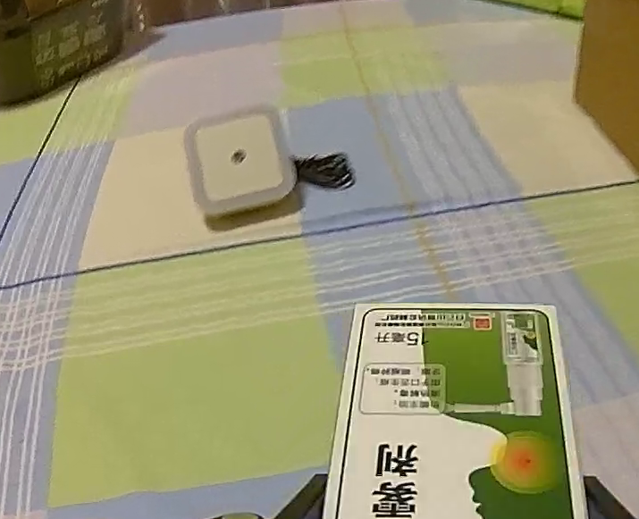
farther of the spot at pixel (623, 163) and the green-and-white box at (463, 474): spot at pixel (623, 163)
farther of the bench at (186, 385) and the spot at pixel (44, 255): spot at pixel (44, 255)
farther of the spot at pixel (453, 31) and the spot at pixel (168, 242): spot at pixel (453, 31)
